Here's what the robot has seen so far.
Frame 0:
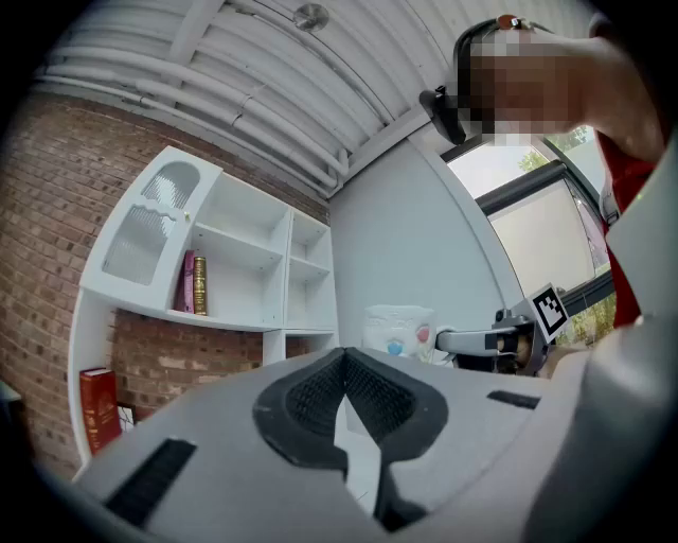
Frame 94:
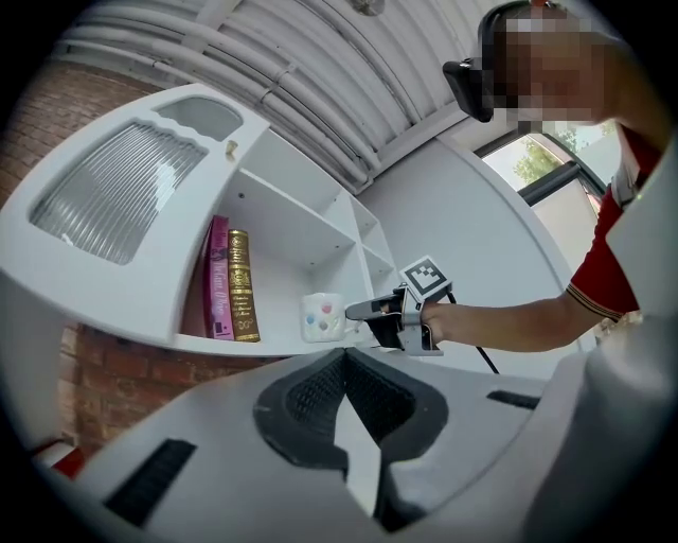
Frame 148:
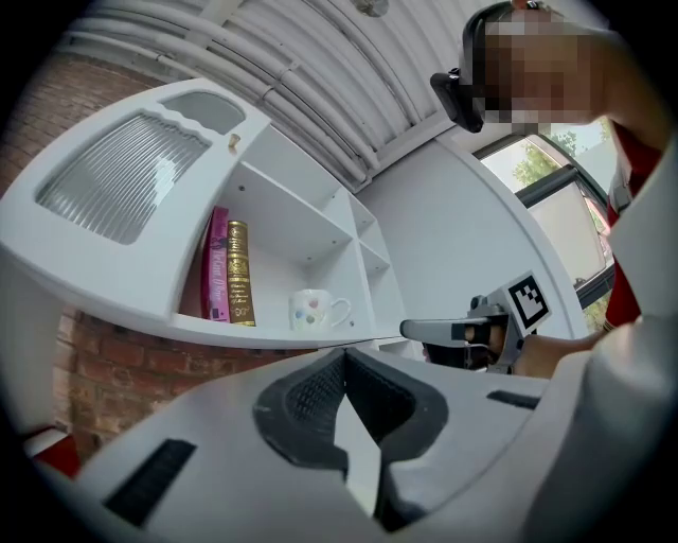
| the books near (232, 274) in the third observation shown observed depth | 255mm. |
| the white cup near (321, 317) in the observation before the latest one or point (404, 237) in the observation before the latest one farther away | Point (404, 237) in the observation before the latest one. |
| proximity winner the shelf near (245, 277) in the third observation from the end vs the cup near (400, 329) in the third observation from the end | The cup. |
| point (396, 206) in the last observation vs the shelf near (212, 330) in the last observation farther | Point (396, 206) in the last observation. |
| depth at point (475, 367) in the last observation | 160mm. |
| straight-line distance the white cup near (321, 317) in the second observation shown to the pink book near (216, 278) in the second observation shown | 196mm. |
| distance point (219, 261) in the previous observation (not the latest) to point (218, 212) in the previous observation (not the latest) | 176mm. |
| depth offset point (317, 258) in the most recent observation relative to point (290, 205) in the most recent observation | 222mm. |
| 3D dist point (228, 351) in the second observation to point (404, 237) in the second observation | 1165mm. |
